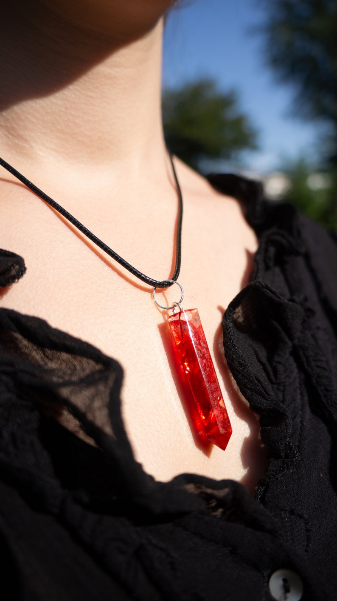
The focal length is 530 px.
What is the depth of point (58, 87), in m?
0.186
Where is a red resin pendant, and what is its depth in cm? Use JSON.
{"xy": [200, 377], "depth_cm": 15.7}
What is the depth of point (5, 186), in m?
0.181
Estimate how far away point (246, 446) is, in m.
0.162
